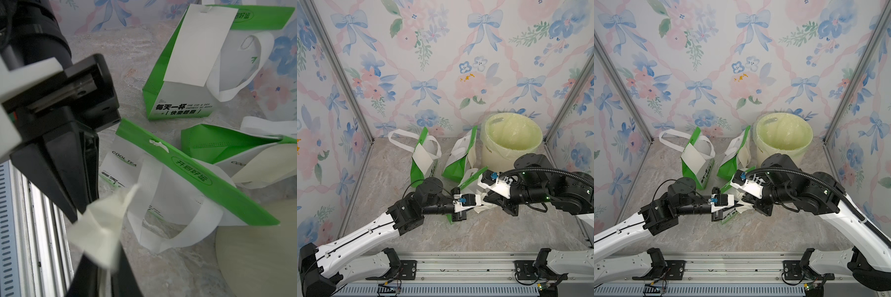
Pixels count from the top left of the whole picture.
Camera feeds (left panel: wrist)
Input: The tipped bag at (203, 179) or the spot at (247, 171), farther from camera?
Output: The spot at (247, 171).
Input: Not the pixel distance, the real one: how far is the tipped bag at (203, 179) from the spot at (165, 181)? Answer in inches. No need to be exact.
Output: 2 inches.
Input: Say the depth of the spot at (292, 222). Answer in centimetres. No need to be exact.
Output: 33 centimetres.
